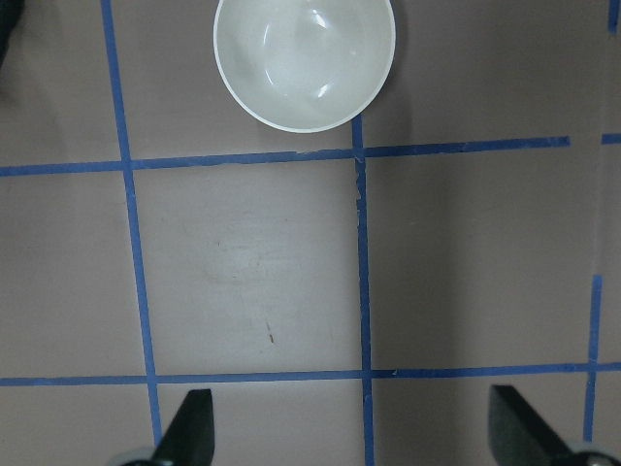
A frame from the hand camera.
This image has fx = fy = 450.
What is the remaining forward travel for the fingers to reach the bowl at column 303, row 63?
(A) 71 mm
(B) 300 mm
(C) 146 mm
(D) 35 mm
(B)
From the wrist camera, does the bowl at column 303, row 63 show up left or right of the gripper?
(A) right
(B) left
(B)
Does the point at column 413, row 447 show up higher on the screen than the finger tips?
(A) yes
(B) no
(B)
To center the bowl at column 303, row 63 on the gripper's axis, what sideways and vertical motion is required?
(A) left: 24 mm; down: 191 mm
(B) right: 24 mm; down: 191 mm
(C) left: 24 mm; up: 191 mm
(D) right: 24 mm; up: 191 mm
(C)
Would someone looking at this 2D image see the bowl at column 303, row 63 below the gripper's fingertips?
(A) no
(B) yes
(A)
